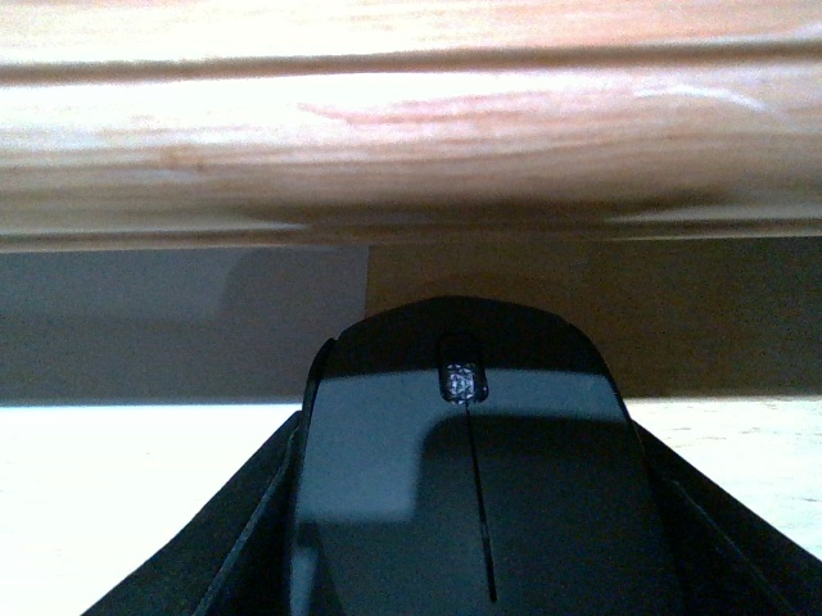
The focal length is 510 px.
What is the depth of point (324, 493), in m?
0.076
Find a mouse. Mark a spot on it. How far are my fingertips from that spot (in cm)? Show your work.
Where the fingertips would meet: at (451, 428), depth ≈ 10.0 cm
Mouse: at (472, 471), depth ≈ 7.7 cm
Forward = object depth - fingertip depth = 7.7 - 10.0 = -2.3 cm
Right of the fingertips ≈ 0.1 cm
Down from the fingertips ≈ 0.1 cm
Distance = sqrt(forward^2 + right^2 + down^2) = sqrt((-2.3)^2 + 0.1^2 + 0.1^2) = 2.3 cm
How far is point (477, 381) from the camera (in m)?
0.086
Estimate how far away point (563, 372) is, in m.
0.090
